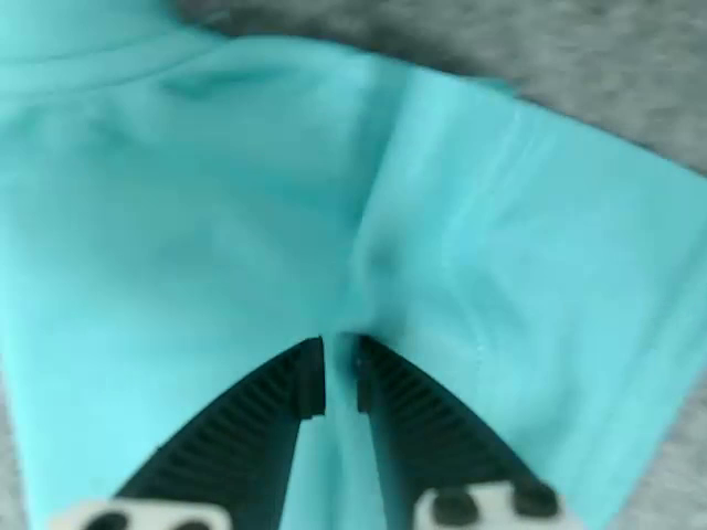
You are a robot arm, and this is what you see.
Camera distance of the spot at column 283, row 87?
(a) 12.1 centimeters (b) 47.2 centimeters (c) 6.2 centimeters (d) 24.0 centimeters
a
Am I right that the spot at column 109, row 380 is closer to the camera than the spot at column 91, row 106, or not?
(a) No (b) Yes
a
What depth does the camera see the spot at column 267, row 466 at?
(a) 20.2 centimeters (b) 13.5 centimeters (c) 30.0 centimeters (d) 9.1 centimeters
d
how far away is the spot at column 565, row 83 from the camera in this shot
(a) 5.2 centimeters (b) 12.7 centimeters (c) 8.1 centimeters (d) 3.3 centimeters
b
How far is it from the spot at column 91, row 106 over to the spot at column 109, row 380?
(a) 35.9 centimeters (b) 16.6 centimeters (c) 7.7 centimeters (d) 3.6 centimeters
c
What distance is there between the spot at column 565, row 83 and the spot at column 297, row 420?
(a) 10.6 centimeters (b) 5.2 centimeters
a
Can you tell how far the spot at column 297, row 420 is from the camera?
(a) 11.5 centimeters (b) 19.7 centimeters (c) 34.0 centimeters (d) 6.7 centimeters
a
